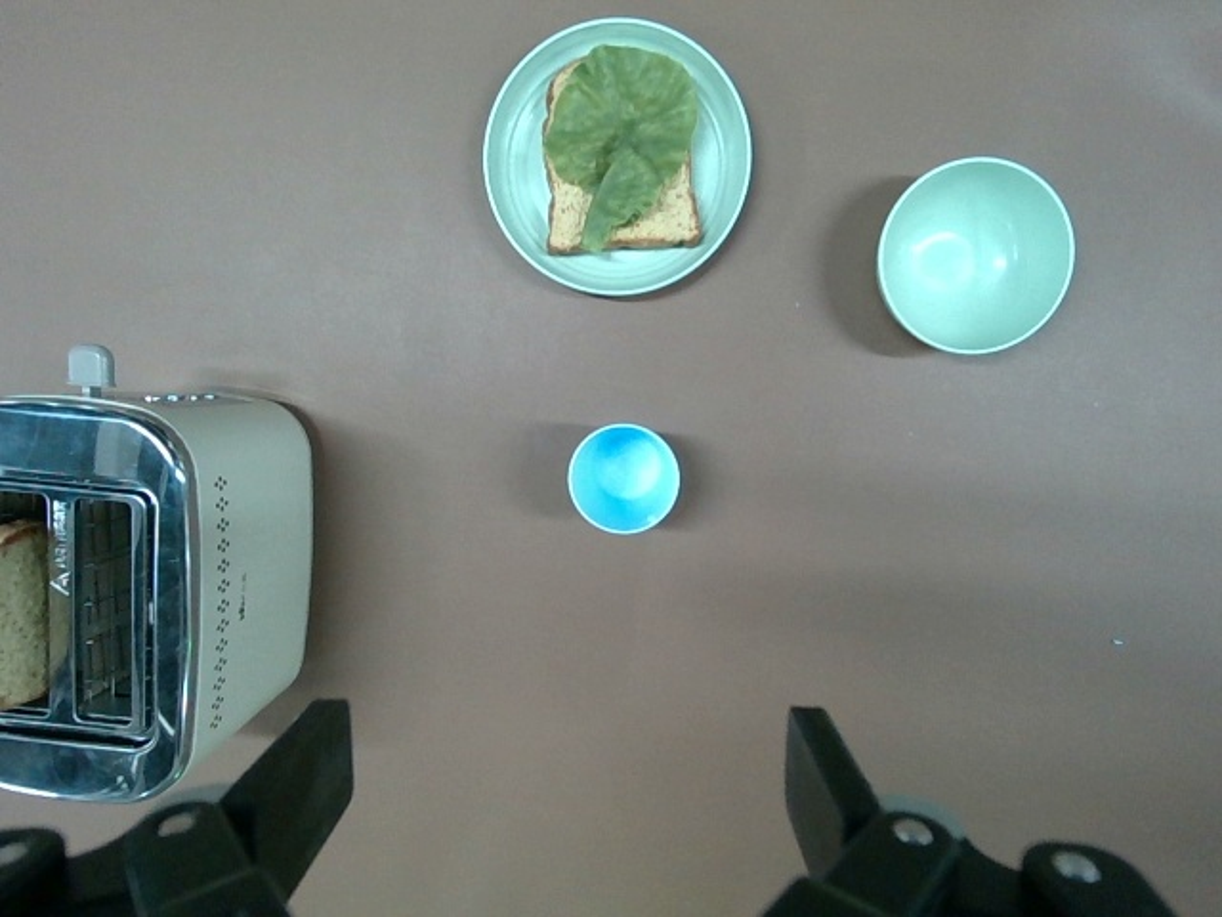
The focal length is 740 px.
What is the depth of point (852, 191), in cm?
56.3
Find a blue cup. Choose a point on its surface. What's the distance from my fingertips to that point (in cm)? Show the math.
Where the fingertips would meet: pixel (570, 746), depth ≈ 16.4 cm
Blue cup: pixel (621, 469), depth ≈ 58.8 cm
Forward = object depth - fingertip depth = 58.8 - 16.4 = 42.4 cm
Right of the fingertips ≈ 1.4 cm
Down from the fingertips ≈ -6.0 cm
Distance = sqrt(forward^2 + right^2 + down^2) = sqrt(42.4^2 + 1.4^2 + (-6.0)^2) = 42.8 cm
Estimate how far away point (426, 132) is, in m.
0.572
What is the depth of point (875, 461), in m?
0.585
